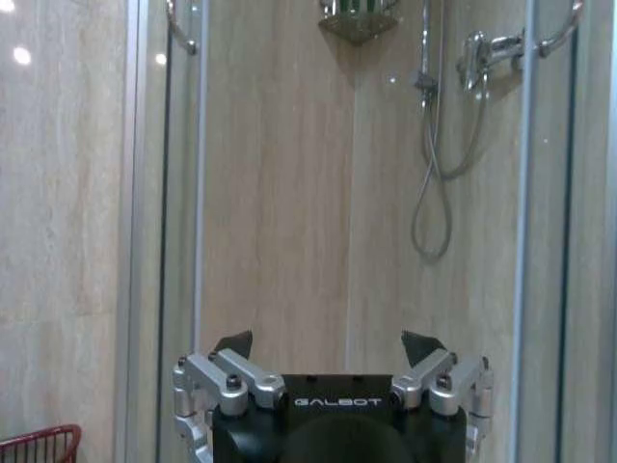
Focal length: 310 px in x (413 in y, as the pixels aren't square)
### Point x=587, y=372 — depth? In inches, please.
Approximately 29.8 in.

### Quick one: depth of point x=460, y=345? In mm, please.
Approximately 997 mm.

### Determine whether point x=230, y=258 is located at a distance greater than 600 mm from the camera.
Yep.

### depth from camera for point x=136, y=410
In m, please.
Approximately 0.853 m.

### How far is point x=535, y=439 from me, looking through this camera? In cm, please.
Approximately 48.9 cm.

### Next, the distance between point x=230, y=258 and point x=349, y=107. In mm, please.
Approximately 718 mm.

